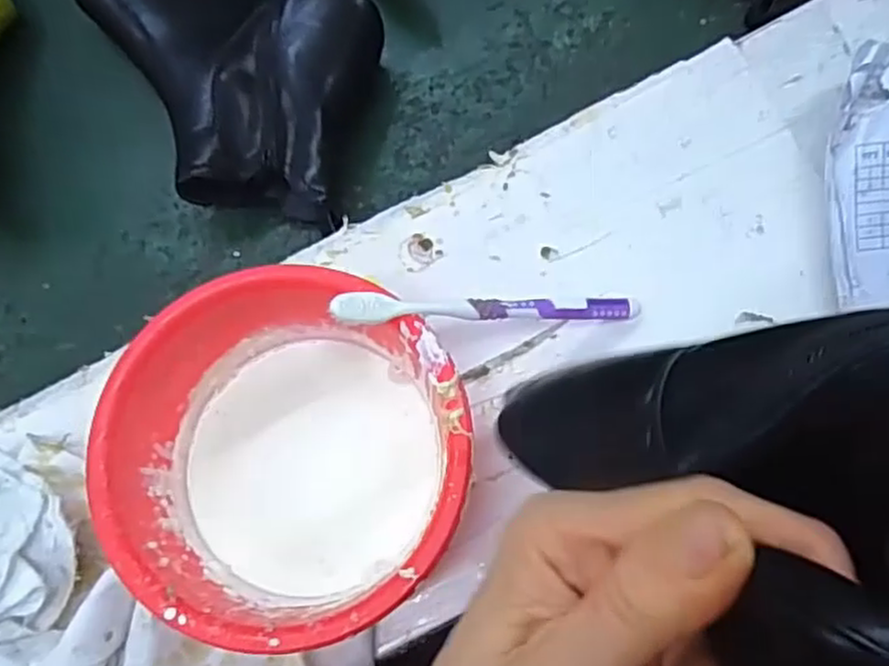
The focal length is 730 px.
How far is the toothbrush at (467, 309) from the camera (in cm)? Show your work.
Opposite edges: (329, 307), (639, 307)
True span parallel to the image plane ≈ 16.8 cm
Apparent span = 639 - 329 = 310 px
Distance from the camera = focal length * true span / apparent span = 730 * 16.8 / 310 = 39.6 cm
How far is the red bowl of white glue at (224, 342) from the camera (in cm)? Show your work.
Opposite edges: (278, 265), (278, 655)
True span parallel to the image plane ≈ 21.5 cm
Apparent span = 655 - 265 = 390 px
Distance from the camera = focal length * true span / apparent span = 730 * 21.5 / 390 = 40.2 cm
